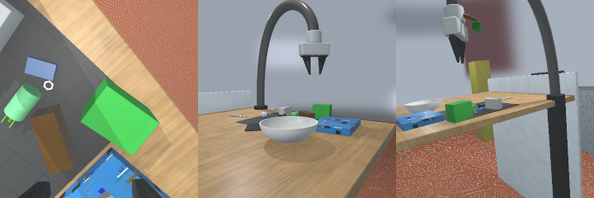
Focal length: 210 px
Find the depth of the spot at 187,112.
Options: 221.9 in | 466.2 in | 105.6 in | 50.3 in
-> 50.3 in
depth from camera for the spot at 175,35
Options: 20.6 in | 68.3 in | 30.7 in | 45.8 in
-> 45.8 in
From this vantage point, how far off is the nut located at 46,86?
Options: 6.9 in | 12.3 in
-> 12.3 in
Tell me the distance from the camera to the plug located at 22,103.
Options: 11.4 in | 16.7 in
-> 11.4 in
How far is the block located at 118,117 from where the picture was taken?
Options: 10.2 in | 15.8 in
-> 10.2 in
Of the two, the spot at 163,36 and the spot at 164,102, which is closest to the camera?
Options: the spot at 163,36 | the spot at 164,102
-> the spot at 164,102
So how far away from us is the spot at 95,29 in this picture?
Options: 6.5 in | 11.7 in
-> 11.7 in
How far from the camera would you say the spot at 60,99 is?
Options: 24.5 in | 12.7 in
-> 12.7 in
